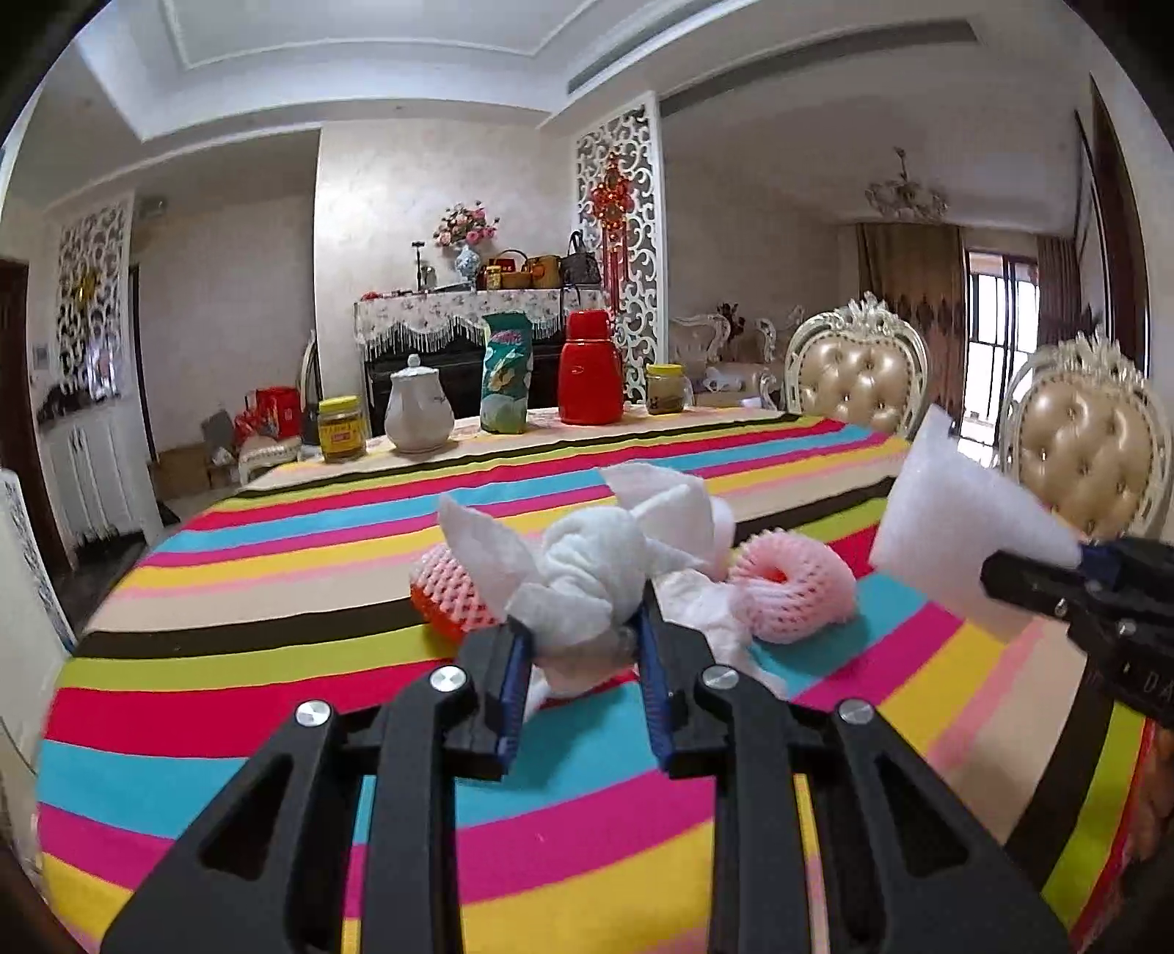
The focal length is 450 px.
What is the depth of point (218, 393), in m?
2.661
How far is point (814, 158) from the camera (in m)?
2.786
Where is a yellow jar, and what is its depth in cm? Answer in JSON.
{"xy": [340, 437], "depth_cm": 72.3}
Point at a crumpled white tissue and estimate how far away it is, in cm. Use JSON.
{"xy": [595, 565], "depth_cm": 10.3}
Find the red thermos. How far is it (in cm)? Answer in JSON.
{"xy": [589, 378], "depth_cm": 89.9}
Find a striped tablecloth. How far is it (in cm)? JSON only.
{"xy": [256, 586], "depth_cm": 34.2}
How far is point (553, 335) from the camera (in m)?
2.716
